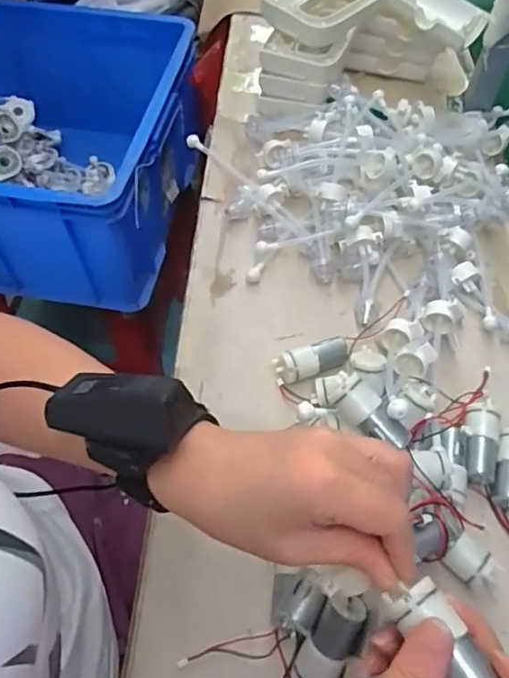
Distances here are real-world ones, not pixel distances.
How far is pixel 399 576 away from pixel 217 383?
0.241 metres

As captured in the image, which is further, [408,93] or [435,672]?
[408,93]

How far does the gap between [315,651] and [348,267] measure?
1.038 feet

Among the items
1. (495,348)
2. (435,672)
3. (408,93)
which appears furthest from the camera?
(408,93)

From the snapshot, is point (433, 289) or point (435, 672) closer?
point (435, 672)

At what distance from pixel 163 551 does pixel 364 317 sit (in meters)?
0.256

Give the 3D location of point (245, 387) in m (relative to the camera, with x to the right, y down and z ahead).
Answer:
(-0.005, 0.037, 0.483)

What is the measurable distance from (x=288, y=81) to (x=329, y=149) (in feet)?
0.461

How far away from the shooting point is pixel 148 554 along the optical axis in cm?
40.9

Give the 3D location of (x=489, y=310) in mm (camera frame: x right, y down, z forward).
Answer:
(217, -30, 513)

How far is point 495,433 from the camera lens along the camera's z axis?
0.446 metres

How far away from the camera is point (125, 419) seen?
265 mm

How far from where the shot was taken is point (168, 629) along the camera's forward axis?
382mm

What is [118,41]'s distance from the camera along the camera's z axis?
908 mm

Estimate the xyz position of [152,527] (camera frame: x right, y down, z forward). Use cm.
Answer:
(-7.0, 13.0, 41.7)

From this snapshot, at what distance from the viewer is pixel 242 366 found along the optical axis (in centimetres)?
49.0

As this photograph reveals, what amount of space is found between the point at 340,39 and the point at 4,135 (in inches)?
22.24

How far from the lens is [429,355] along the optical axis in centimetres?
45.4

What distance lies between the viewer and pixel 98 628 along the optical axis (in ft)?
1.397

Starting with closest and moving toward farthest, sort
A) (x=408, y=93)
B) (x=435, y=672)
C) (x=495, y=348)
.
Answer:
(x=435, y=672) → (x=495, y=348) → (x=408, y=93)

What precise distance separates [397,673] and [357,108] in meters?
0.531

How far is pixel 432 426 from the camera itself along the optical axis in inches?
16.54
